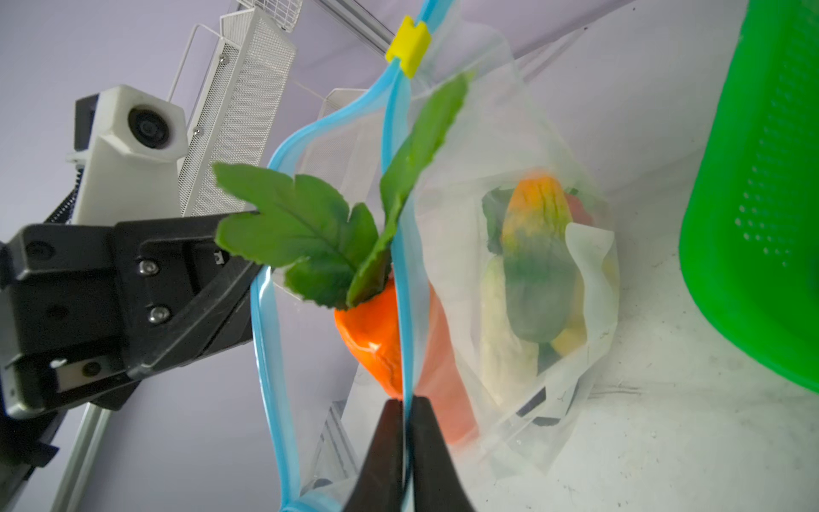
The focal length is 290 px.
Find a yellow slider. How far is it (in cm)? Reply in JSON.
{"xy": [408, 45], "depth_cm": 9.0}
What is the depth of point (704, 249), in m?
0.156
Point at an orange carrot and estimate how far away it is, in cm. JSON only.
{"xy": [372, 336], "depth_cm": 9.2}
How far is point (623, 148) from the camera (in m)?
0.296
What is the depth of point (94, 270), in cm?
12.5
